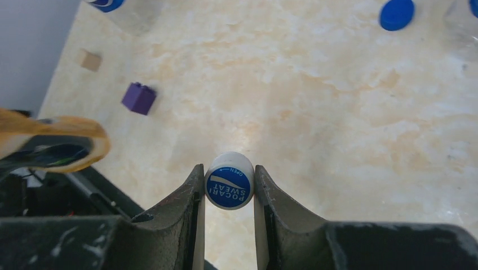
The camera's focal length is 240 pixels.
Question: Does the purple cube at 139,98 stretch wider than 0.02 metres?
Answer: Yes

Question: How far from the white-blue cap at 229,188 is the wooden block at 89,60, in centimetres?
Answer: I get 48.5 centimetres.

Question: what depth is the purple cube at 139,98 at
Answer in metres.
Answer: The camera is 0.376 metres from the purple cube at 139,98.

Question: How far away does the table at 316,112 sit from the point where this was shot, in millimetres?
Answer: 274 millimetres from the camera.

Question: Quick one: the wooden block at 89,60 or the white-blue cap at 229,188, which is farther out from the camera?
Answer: The wooden block, I'd say.

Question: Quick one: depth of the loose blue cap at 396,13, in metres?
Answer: Its depth is about 0.241 metres.

